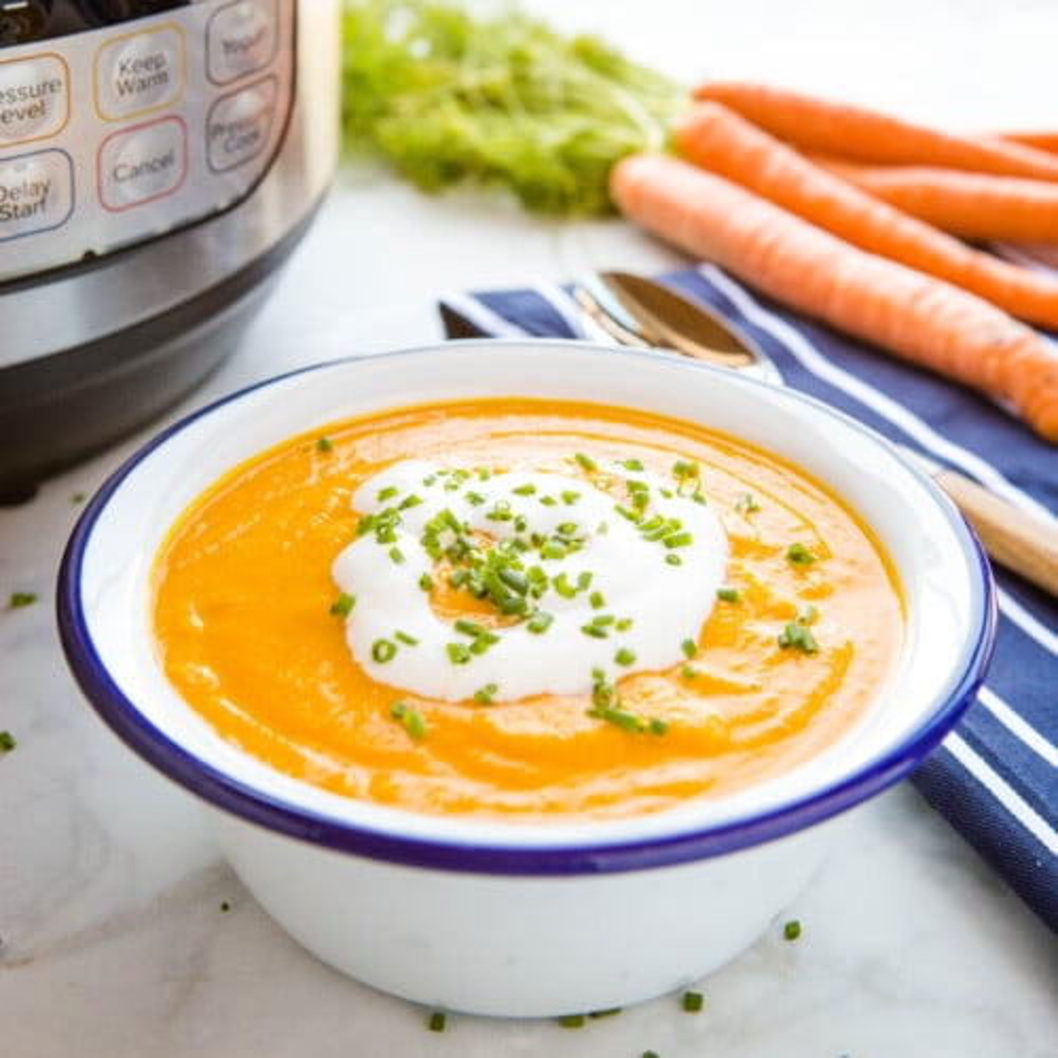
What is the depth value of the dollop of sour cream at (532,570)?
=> Approximately 42.5cm.
